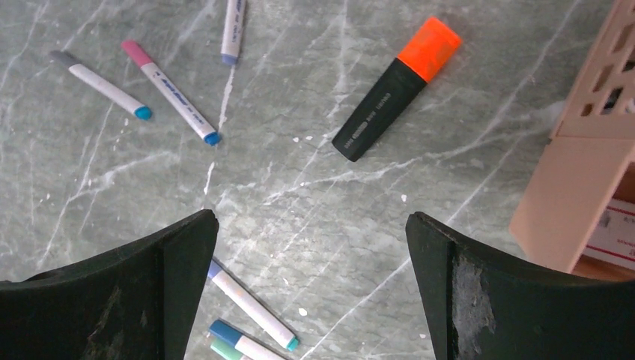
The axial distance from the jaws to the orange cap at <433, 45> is 11 centimetres.
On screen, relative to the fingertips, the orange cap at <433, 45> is higher.
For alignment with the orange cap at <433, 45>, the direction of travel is right.
